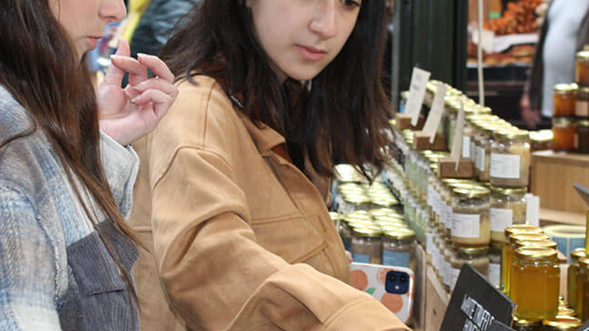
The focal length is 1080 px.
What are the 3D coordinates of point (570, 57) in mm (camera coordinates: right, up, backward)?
(1567, 613, -6148)

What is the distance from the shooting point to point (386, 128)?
2.77m

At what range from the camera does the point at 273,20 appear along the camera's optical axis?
230 cm

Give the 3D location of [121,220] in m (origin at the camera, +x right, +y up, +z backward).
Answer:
(-0.21, -0.07, -1.32)

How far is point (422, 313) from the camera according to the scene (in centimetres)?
304

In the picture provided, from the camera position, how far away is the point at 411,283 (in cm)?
274

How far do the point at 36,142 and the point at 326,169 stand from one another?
1451mm

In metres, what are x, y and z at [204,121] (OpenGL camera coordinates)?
(-0.17, 0.08, -2.07)

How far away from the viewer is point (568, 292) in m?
2.70

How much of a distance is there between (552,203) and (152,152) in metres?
2.60

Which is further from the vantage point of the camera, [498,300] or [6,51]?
[498,300]

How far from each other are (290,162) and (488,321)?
562 mm

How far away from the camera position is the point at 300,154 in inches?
100

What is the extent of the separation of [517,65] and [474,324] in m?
6.96

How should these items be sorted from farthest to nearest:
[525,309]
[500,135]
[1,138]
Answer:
[500,135], [525,309], [1,138]

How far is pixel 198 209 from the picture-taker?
1.87 meters

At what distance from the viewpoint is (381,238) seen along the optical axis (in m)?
2.98

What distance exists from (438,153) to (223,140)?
52.5 inches

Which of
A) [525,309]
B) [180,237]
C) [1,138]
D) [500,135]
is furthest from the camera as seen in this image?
[500,135]

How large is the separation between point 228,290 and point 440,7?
2.98 metres

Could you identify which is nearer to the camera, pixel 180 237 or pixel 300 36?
pixel 180 237

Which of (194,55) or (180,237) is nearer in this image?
(180,237)

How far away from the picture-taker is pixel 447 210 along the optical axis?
109 inches
